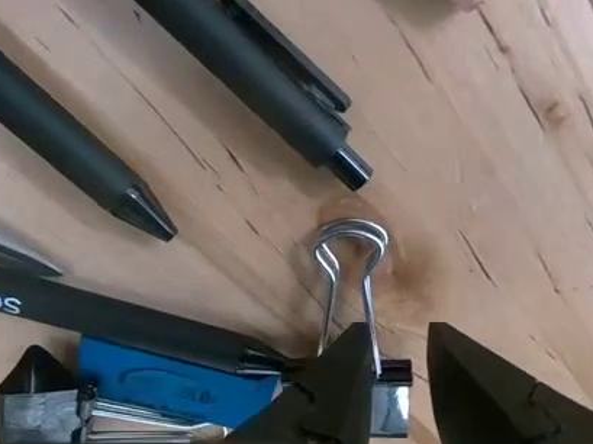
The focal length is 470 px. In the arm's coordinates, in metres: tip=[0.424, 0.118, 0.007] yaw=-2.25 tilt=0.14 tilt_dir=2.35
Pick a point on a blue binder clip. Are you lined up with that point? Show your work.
Blue binder clip: pixel (157, 396)
Going straight down, the gripper lands at: (402, 305)
Offset right in the image ≈ -0.066 m
Offset up in the image ≈ -0.025 m
Image right, in the arm's axes = (cos(yaw), sin(yaw)) = (cos(-2.25), sin(-2.25)) = (-0.628, -0.778)
Image up, in the arm's axes = (-sin(yaw), cos(yaw)) = (0.778, -0.628)
Move = offset right × image right + offset up × image up = -0.066 × (-0.628, -0.778) + (-0.025) × (0.778, -0.628) = (0.022, 0.067) m
Target = tip + move = (0.424, 0.118) + (0.022, 0.067) = (0.446, 0.185) m
Distance to move = √(0.022² + 0.067²) = 0.071 m
Lined up (within 0.02 m)? 0.071 ≥ 0.02, so no
